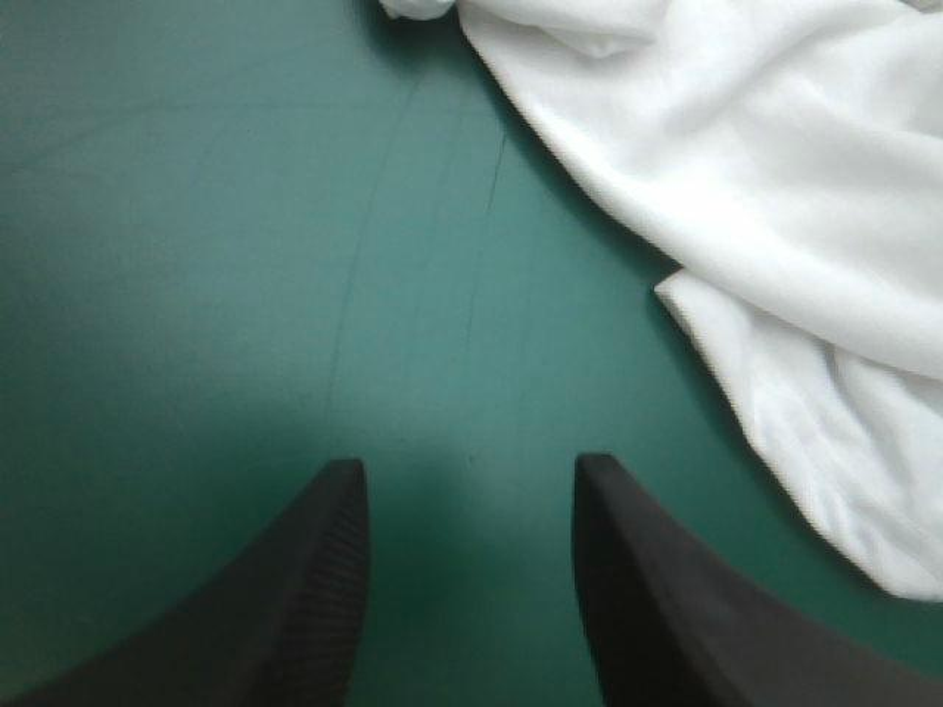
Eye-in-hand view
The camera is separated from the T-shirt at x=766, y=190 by 21 cm.
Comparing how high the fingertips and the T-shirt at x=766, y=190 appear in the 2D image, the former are lower.
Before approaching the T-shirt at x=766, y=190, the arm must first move 9 cm right and 3 cm up.
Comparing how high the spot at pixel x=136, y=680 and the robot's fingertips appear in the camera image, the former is lower.
